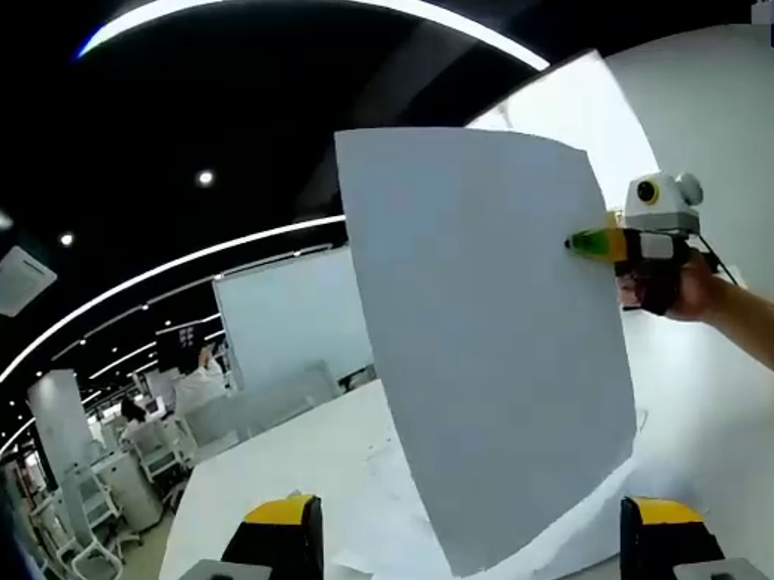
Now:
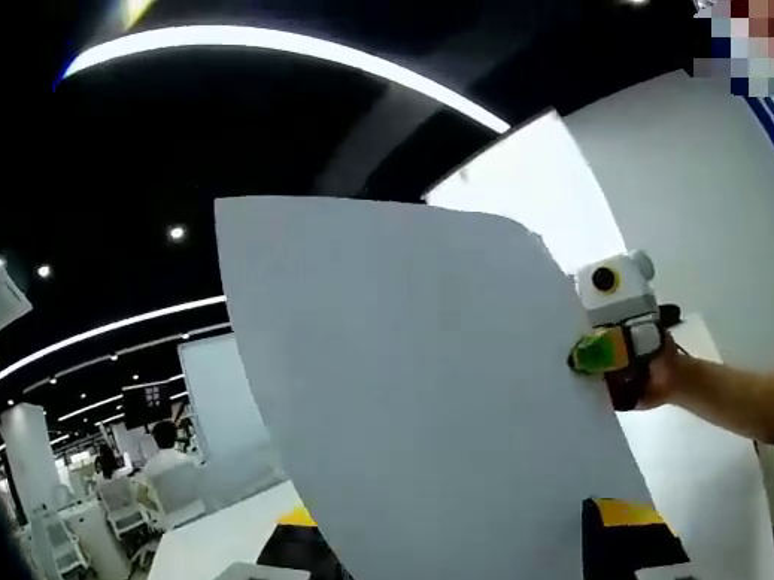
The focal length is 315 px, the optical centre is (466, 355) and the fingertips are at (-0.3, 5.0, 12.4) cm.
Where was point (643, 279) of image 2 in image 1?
[682, 200]
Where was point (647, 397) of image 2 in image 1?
[678, 309]
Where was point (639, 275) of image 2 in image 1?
[678, 195]
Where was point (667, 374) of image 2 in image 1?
[700, 293]
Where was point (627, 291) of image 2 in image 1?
[664, 205]
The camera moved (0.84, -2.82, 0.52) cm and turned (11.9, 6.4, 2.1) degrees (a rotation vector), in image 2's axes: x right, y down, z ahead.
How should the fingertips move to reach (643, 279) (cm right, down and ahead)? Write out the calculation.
In image 1: (682, 200)
Lens distortion: too large to triangulate
Estimated depth ≈ 25.9 cm
Right of the camera ≈ 16.8 cm
Down from the camera ≈ -7.2 cm
From the fingertips = (right, down, depth) - fingertips = (16.8, -7.2, 25.9) - (-0.3, 5.0, 12.4) = (17.1, -12.2, 13.5) cm
Between the fingers? no
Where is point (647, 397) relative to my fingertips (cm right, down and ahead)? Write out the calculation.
In image 1: (678, 309)
Lens distortion: too large to triangulate
Estimated depth ≈ 28.9 cm
Right of the camera ≈ 19.0 cm
Down from the camera ≈ 4.4 cm
From the fingertips = (right, down, depth) - fingertips = (19.0, 4.4, 28.9) - (-0.3, 5.0, 12.4) = (19.3, -0.6, 16.5) cm
Between the fingers? no
